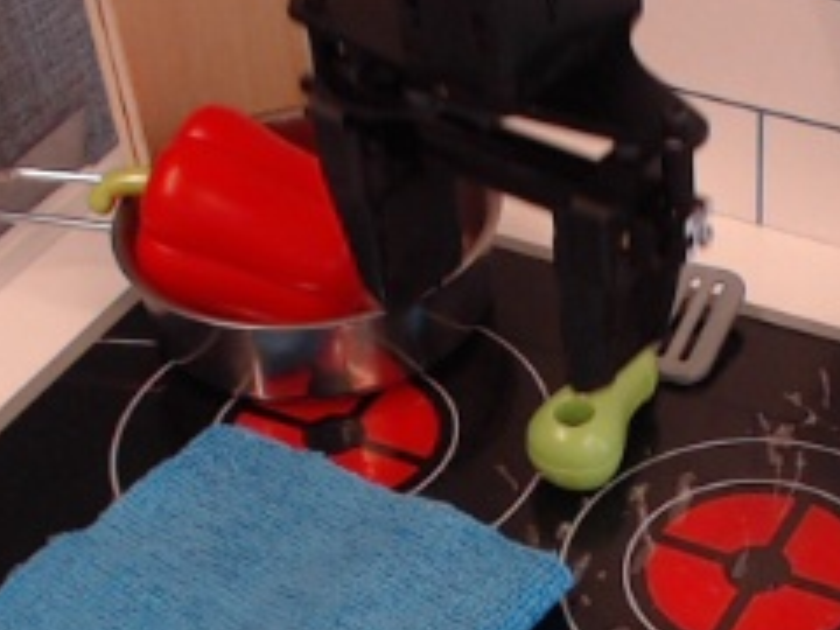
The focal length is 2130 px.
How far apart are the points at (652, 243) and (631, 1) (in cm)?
5.3
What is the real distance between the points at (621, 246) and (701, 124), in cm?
2.9
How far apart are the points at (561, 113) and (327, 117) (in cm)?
6.0
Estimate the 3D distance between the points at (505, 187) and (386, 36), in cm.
3.8
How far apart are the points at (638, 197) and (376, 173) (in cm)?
6.6
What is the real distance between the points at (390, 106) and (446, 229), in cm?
3.8
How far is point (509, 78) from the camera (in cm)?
41.0
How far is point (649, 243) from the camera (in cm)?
42.4
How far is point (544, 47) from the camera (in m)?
0.415
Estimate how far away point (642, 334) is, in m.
0.458
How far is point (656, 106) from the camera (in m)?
0.412
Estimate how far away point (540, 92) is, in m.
0.417
